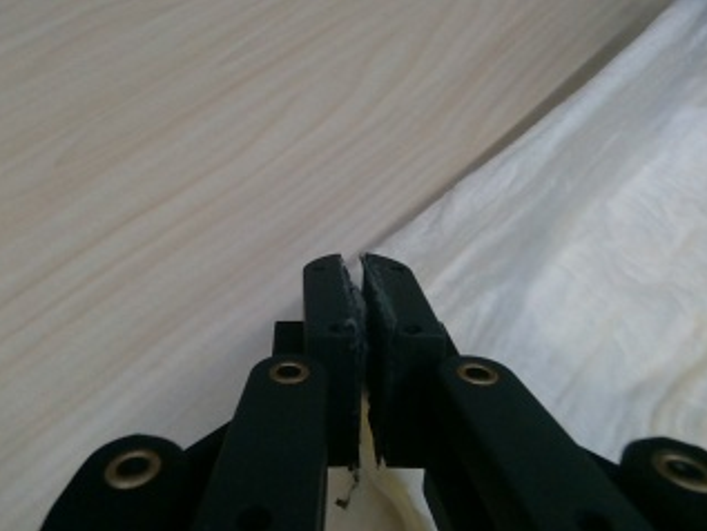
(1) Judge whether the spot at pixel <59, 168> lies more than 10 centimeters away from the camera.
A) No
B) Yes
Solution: B
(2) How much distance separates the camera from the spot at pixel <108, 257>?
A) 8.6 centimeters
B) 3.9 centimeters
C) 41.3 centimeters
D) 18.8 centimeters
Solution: D
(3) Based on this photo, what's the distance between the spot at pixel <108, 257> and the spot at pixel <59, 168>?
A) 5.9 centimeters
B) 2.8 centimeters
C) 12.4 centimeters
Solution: A
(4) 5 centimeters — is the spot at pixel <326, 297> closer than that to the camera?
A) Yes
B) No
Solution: B
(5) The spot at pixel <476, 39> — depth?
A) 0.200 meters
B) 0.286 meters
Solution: B
